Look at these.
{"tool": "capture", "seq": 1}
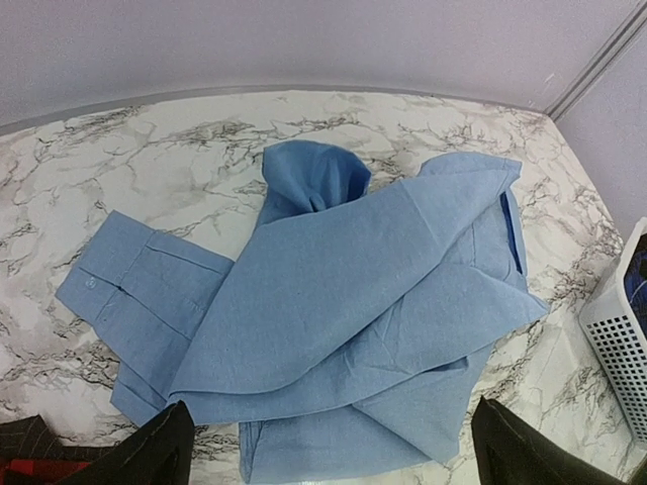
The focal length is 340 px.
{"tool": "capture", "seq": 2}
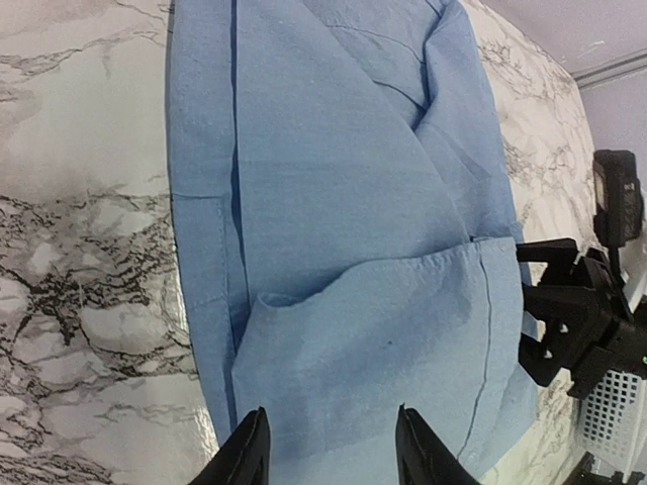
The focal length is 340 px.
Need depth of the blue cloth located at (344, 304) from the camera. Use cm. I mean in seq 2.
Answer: 15.3
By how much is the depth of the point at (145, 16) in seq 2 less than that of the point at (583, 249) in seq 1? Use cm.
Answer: 32.6
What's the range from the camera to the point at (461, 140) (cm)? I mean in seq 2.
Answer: 22.7
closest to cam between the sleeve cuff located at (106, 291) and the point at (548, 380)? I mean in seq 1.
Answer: sleeve cuff located at (106, 291)
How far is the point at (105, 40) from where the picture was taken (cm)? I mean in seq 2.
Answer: 12.8
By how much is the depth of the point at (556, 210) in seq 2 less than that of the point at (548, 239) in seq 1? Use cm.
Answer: 9.4
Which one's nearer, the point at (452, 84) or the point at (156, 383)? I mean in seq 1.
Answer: point at (156, 383)
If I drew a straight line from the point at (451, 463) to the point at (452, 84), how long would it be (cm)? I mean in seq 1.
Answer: 57.7
